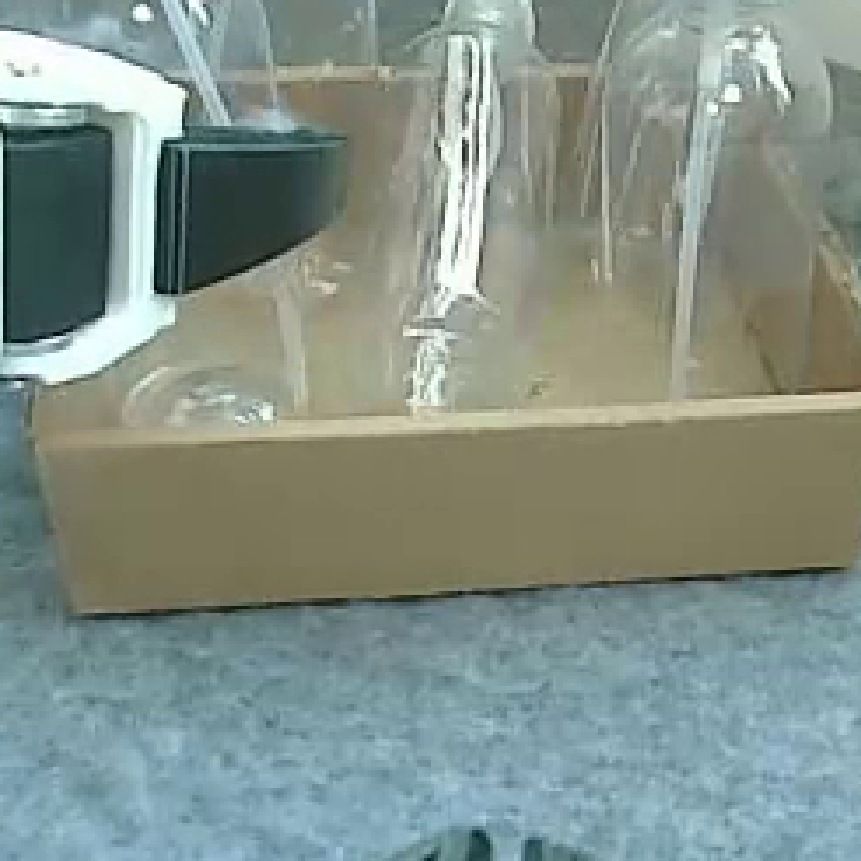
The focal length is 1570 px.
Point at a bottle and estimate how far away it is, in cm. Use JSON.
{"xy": [715, 96], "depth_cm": 27.5}
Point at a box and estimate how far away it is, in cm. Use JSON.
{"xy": [575, 488], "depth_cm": 28.5}
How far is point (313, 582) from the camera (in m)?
0.291
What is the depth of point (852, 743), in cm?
27.8
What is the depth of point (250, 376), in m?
0.351
